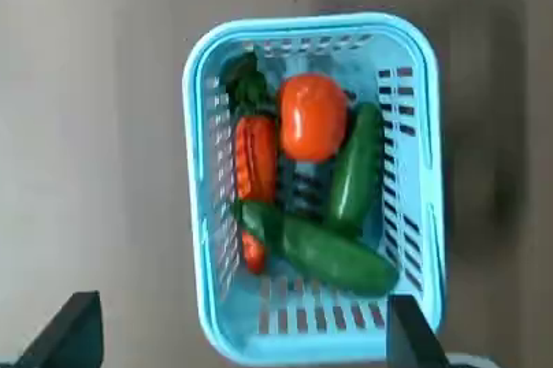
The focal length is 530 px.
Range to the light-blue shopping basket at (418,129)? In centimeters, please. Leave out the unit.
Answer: 43.3
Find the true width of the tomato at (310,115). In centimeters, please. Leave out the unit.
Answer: 6.5
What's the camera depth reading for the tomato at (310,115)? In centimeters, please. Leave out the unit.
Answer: 48.5
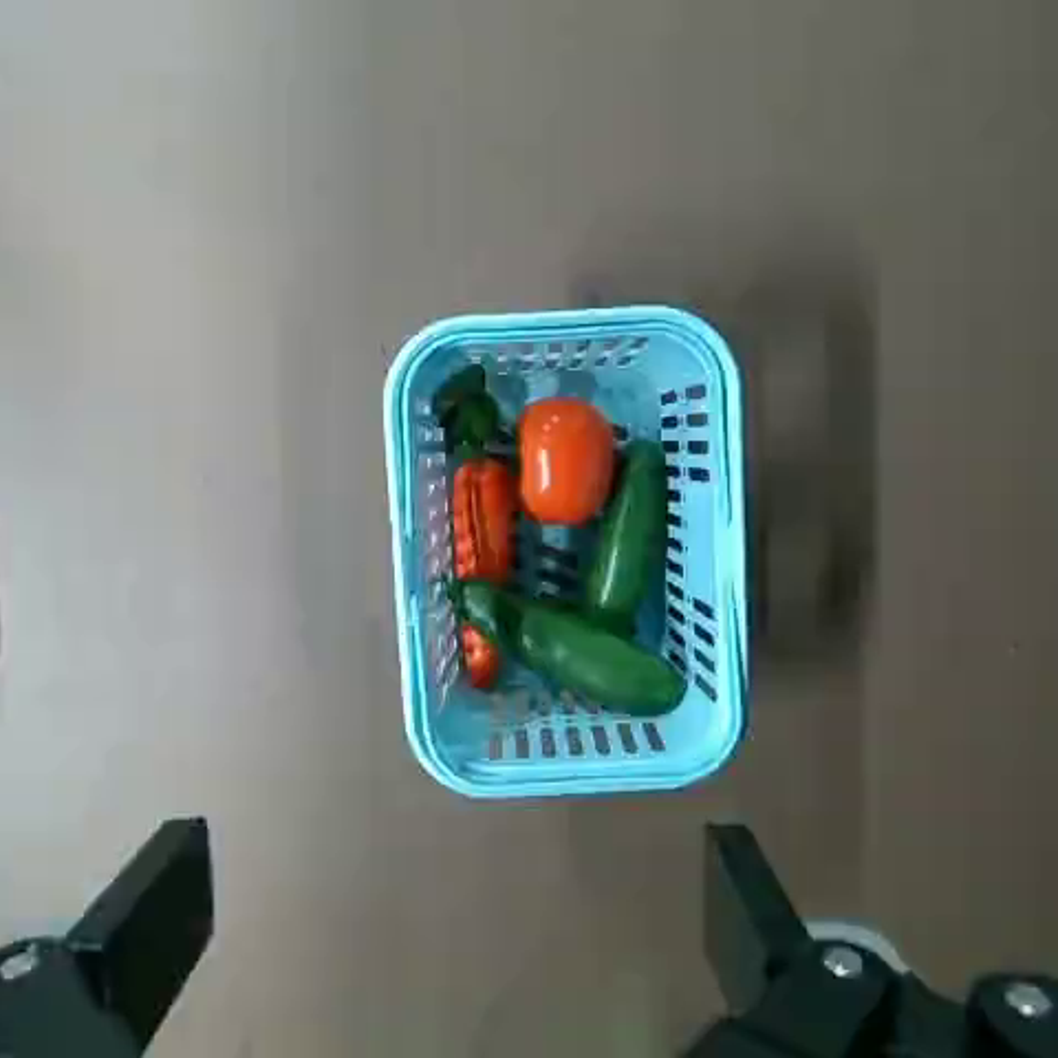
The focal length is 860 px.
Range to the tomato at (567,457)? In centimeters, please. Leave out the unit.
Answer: 54.8
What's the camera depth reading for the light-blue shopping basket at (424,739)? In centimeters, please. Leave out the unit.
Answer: 48.4
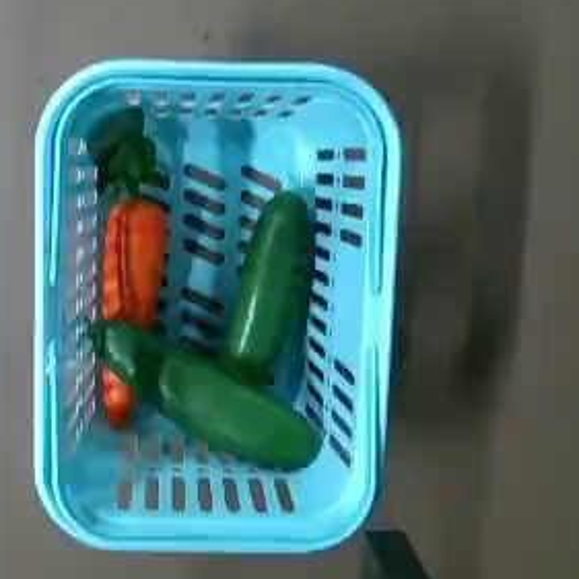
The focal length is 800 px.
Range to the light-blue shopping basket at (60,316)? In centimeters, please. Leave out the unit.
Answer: 44.9
